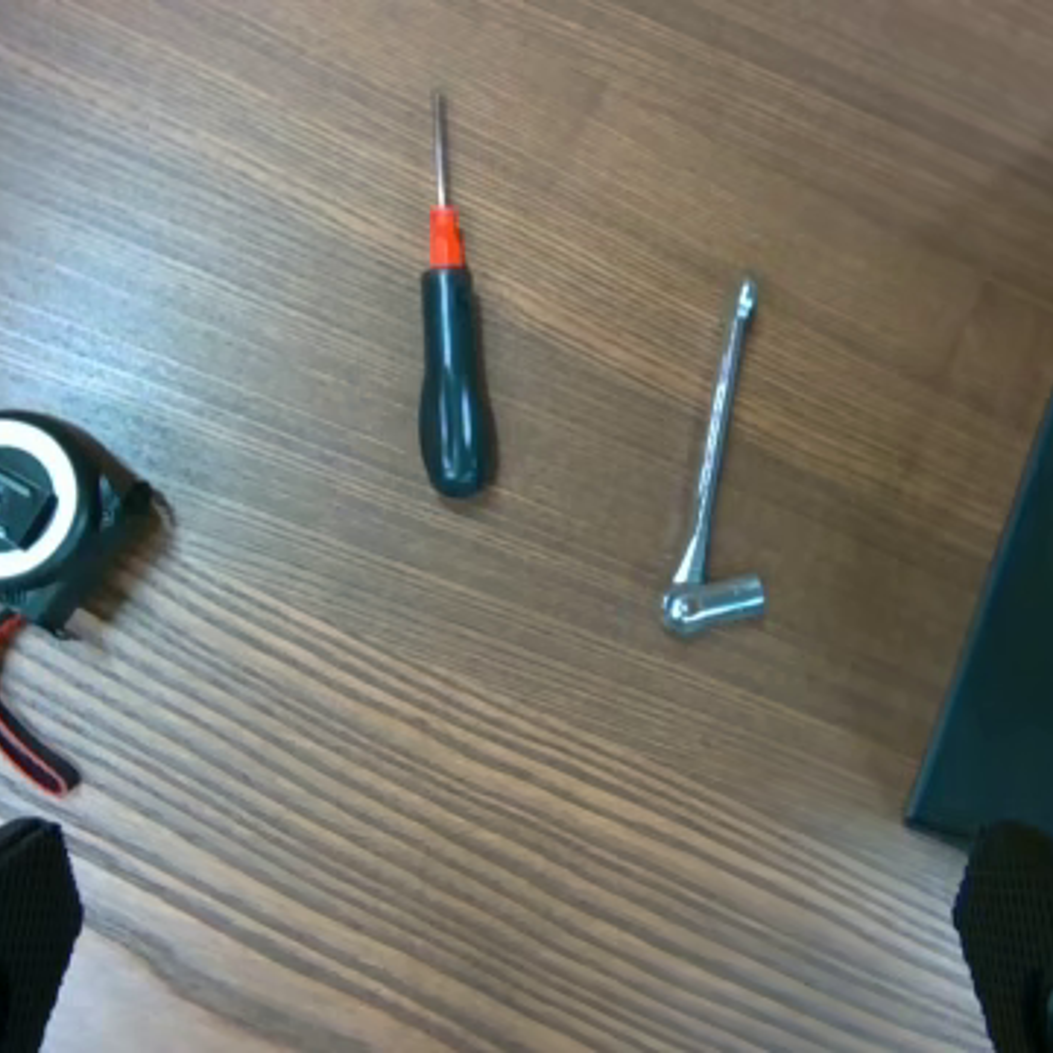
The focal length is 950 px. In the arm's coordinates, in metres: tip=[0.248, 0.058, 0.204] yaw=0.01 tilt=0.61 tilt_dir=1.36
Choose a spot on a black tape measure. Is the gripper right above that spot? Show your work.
Black tape measure: pixel (13, 510)
Spot straight below the gripper: (419, 719)
Offset right in the picture ≈ -0.115 m
Offset up in the picture ≈ 0.060 m
Picture right, in the arm's axes = (cos(yaw), sin(yaw)) = (cos(0.01), sin(0.01)) = (1.000, 0.010)
Picture up, in the arm's axes = (-sin(yaw), cos(yaw)) = (-0.010, 1.000)
Move = offset right × picture right + offset up × picture up = -0.115 × (1.000, 0.010) + 0.060 × (-0.010, 1.000) = (-0.116, 0.059) m
Goal = tip + move = (0.248, 0.058) + (-0.116, 0.059) = (0.132, 0.117) m
Length of the move = √((-0.116)² + 0.059²) = 0.130 m
Lined up (within 0.02 m)? 0.130 ≥ 0.02, so no
